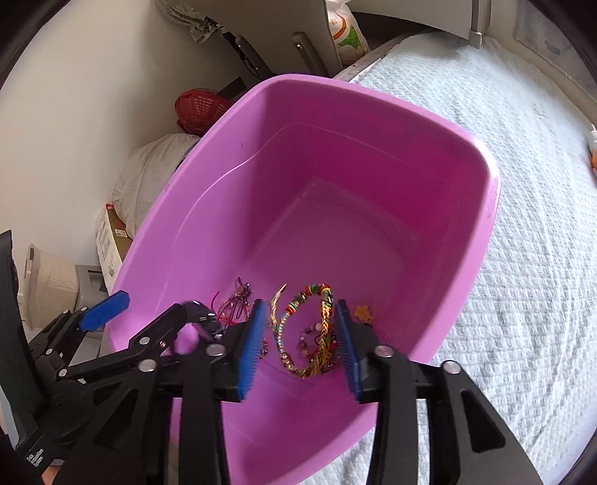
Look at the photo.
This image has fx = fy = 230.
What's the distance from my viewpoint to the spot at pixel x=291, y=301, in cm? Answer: 32.0cm
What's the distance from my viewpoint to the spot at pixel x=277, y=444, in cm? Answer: 17.4cm
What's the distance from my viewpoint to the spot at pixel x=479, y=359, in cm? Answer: 22.5cm
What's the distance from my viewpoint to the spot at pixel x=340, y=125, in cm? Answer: 21.0cm
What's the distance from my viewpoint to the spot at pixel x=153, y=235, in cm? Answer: 19.9cm
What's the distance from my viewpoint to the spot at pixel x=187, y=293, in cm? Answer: 27.9cm
